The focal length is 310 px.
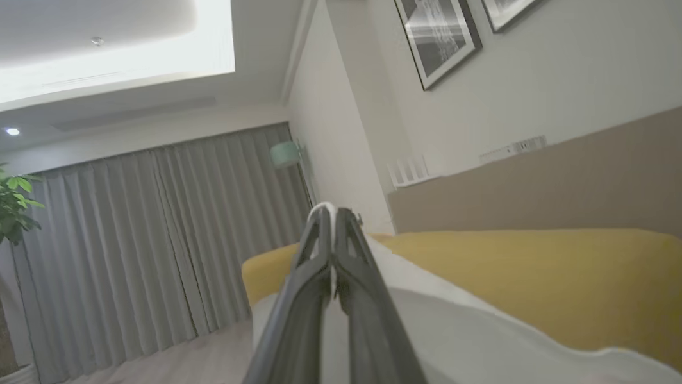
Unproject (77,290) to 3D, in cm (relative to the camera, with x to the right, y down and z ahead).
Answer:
(-261.1, 98.3, 294.0)

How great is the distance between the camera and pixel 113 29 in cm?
211.7

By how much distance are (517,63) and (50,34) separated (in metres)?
2.83

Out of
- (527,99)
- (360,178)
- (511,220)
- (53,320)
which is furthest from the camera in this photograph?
(53,320)

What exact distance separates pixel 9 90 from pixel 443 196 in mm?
3353

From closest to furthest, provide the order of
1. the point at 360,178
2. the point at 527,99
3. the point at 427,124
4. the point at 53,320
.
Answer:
the point at 527,99 < the point at 427,124 < the point at 360,178 < the point at 53,320

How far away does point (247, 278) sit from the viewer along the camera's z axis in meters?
2.59

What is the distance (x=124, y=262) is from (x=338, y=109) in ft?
8.88

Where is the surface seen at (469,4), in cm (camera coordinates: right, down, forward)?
(53.5, -78.3, 129.6)

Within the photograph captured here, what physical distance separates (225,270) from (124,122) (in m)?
1.93

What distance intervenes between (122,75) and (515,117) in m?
2.95

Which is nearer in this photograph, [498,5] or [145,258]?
[498,5]

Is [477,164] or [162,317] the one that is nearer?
[477,164]

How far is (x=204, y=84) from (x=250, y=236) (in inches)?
65.30

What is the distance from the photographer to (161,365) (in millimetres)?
2612

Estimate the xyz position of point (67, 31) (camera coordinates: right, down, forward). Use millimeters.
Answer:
(-1868, -1099, 1992)

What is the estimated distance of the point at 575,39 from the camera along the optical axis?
96.4cm

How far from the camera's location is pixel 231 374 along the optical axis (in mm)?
2080

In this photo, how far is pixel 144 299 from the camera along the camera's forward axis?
3.10 metres

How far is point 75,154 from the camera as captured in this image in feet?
10.15

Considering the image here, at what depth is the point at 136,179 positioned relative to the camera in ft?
10.67

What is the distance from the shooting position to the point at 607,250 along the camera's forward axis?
570 millimetres

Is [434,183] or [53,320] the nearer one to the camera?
[434,183]
